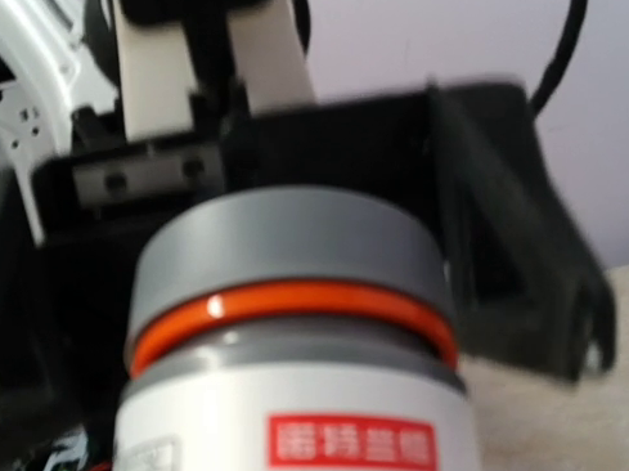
depth of the surface at [270, 247]
[centimetres] A rough figure will do.
=> 8
how far behind the surface at [8, 205], depth-wise, is the surface at [338, 179]? [centimetres] A rough figure will do.
=> 2
Camera-wise, the surface at [525, 0] or the surface at [519, 211], which is closer?
=> surface at [519, 211]
